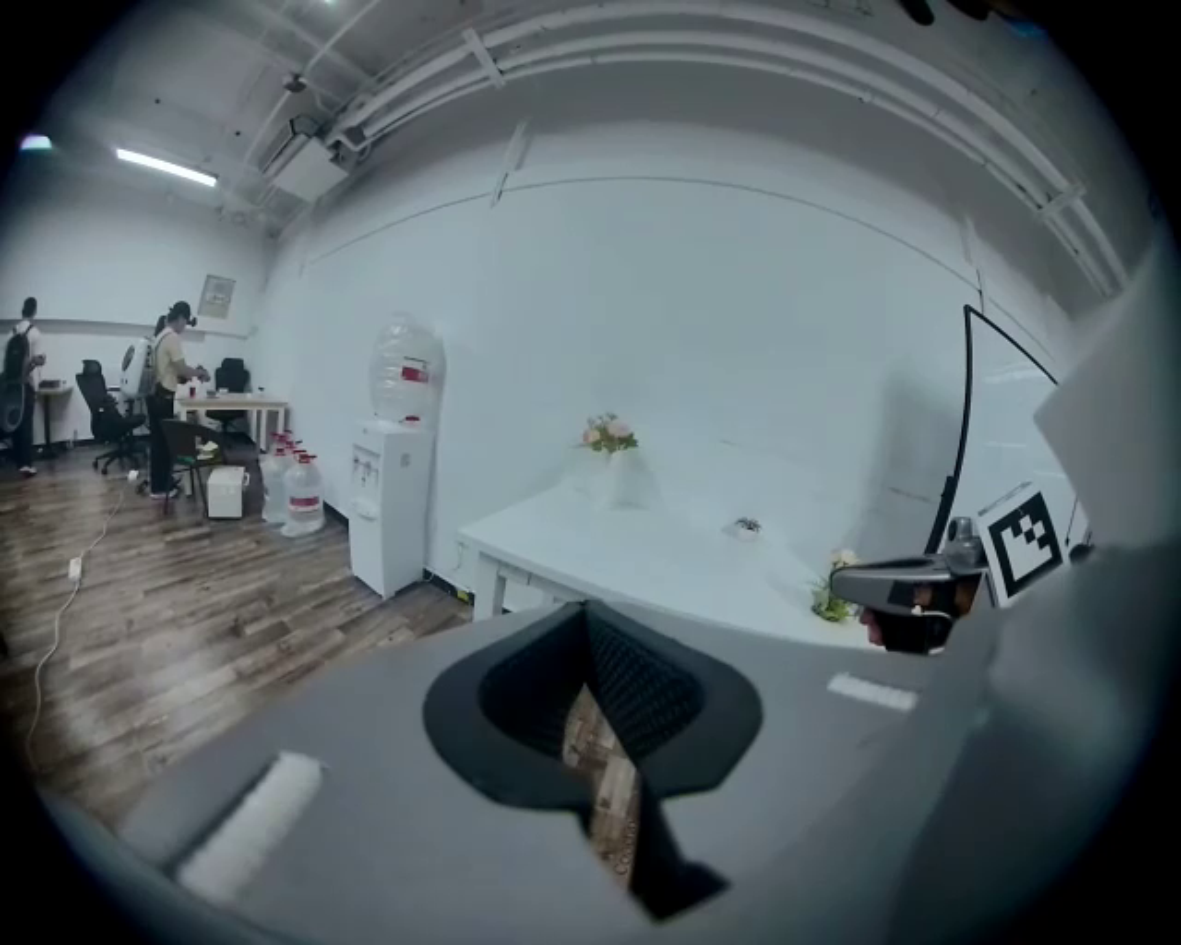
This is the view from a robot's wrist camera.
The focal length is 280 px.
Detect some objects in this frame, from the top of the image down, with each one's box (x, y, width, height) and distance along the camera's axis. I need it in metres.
flower bouquet: [581, 413, 57, 41]; 0.873 m
white water dispenser: [349, 421, 85, 177]; 1.065 m
white flower vase: [596, 450, 44, 59]; 0.917 m
wooden desk: [459, 484, 416, 166]; 0.596 m

